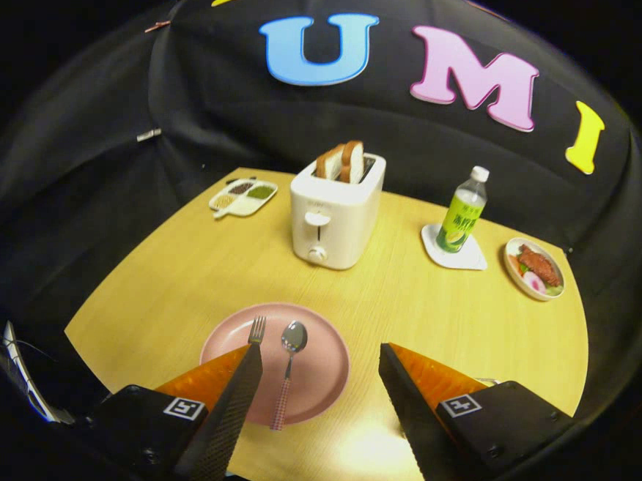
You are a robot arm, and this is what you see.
Estimate the distance from the camera to the spoon seen at (289,369). (Unit: centimetres) Number only. -> 26.5
Can the camera see the plate right now? -> yes
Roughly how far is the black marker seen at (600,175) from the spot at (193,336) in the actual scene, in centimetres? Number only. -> not in frame
Can the camera see the fork right now? -> yes
